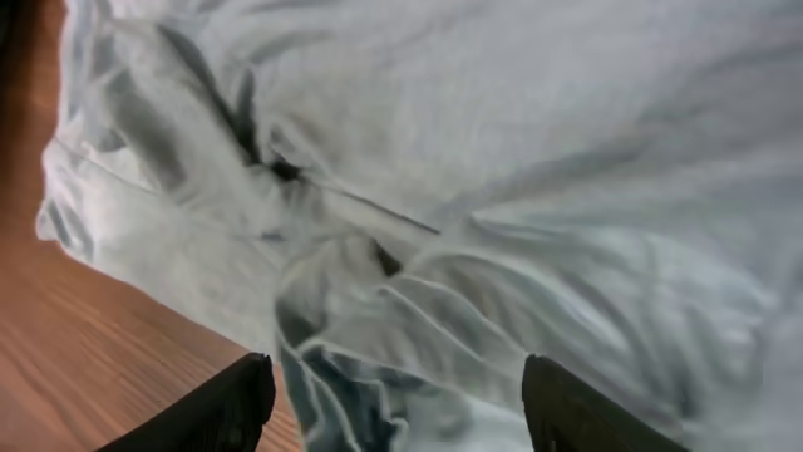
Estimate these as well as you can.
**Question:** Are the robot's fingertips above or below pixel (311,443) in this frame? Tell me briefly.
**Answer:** In the frame, the robot's fingertips are above pixel (311,443).

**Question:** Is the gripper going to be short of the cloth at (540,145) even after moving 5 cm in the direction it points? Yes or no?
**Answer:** Yes

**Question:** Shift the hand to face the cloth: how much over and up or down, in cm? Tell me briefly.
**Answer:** The move is 5.5 cm right and 3.3 cm up.

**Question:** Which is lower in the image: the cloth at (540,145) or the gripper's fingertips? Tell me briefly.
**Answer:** In the image, the gripper's fingertips appear lower than the cloth at (540,145).

